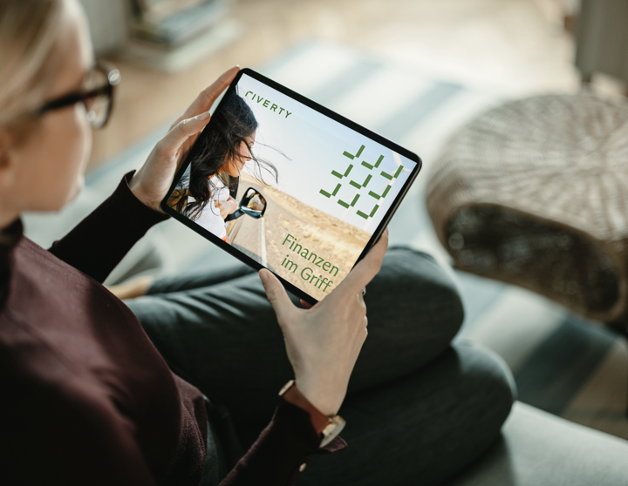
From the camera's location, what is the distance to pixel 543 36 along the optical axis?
276 cm

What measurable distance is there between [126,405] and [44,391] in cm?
9

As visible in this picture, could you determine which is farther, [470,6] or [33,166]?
[470,6]

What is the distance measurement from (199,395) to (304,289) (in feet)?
0.72

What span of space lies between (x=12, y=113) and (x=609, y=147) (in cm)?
134

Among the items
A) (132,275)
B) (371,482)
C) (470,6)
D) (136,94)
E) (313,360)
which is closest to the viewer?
(313,360)

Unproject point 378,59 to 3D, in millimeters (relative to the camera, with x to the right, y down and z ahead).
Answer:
(298, -852, 2639)

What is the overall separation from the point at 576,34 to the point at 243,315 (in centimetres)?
184

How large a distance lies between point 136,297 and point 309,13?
7.96ft

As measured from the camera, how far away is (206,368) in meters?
0.84

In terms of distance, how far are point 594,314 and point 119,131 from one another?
72.7 inches

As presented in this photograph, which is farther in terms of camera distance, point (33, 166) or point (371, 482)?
point (371, 482)

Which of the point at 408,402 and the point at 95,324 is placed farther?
the point at 408,402

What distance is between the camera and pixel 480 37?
2.80 meters

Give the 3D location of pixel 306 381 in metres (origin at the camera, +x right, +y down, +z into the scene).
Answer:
(-0.01, 0.15, 0.61)

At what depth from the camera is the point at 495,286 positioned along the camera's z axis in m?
1.58

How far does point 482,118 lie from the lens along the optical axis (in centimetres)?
154

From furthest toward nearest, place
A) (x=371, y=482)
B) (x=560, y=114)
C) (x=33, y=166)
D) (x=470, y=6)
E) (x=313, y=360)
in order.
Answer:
1. (x=470, y=6)
2. (x=560, y=114)
3. (x=371, y=482)
4. (x=313, y=360)
5. (x=33, y=166)

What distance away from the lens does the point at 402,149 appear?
670 millimetres

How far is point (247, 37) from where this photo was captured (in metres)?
2.86

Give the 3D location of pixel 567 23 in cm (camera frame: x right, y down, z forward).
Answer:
(122, -106, 273)

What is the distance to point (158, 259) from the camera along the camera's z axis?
52.1 inches

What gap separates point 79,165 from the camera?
543mm
